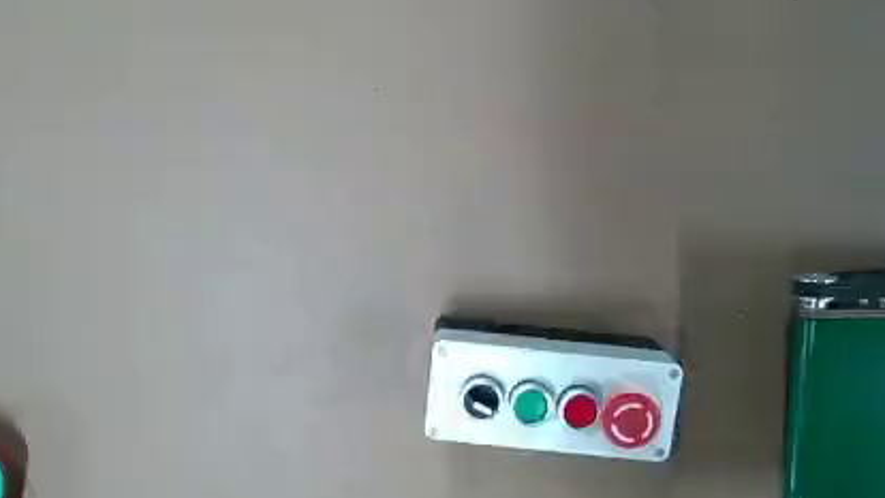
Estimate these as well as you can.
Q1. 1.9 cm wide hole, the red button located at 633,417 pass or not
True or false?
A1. false

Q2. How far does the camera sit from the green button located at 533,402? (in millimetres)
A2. The green button located at 533,402 sits about 555 mm away.

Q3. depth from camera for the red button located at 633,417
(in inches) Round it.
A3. Maybe 22 in.

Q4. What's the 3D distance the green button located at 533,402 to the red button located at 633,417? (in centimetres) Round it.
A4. It comes to 7 cm.

